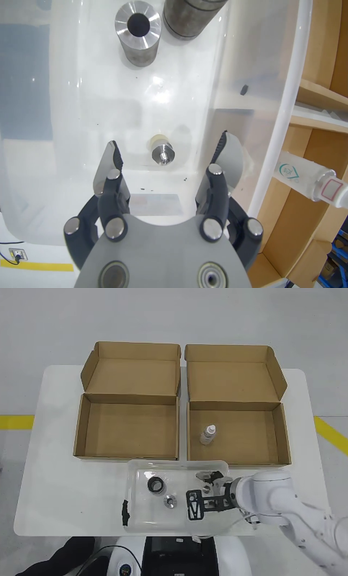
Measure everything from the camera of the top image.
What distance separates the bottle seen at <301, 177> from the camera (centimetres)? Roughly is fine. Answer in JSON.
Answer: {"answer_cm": 14}
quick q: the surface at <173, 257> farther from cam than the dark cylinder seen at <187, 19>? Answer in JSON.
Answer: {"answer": false}
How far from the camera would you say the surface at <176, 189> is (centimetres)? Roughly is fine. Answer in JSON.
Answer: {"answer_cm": 21}
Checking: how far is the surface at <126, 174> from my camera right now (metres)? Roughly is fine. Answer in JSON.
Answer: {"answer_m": 0.19}
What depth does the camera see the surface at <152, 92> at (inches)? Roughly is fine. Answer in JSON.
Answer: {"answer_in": 6}
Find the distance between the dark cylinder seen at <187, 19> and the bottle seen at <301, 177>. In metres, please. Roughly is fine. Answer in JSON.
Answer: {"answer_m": 0.20}
